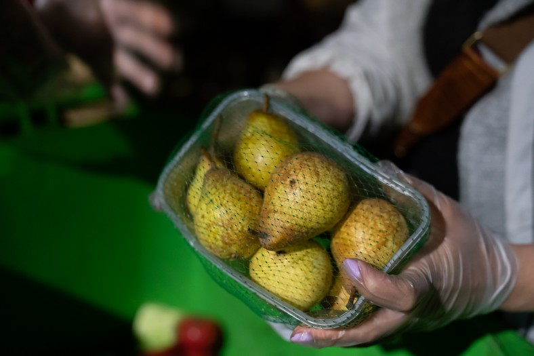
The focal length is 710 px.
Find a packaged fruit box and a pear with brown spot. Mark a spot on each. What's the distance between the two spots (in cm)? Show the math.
Packaged fruit box: pixel (286, 209), depth ≈ 50.5 cm
Pear with brown spot: pixel (302, 200), depth ≈ 50.7 cm
Difference in the image plane ≈ 1.3 cm
Depth difference = 50.7 - 50.5 = 0.2 cm
Total distance = √(difference in the image plane² + depth difference²) = √(1.3² + 0.2²) = 1.3 cm
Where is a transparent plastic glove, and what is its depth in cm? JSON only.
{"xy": [429, 280], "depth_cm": 53.4}
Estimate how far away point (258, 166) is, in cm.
53.7
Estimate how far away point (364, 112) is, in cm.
76.3
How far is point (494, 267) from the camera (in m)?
0.575
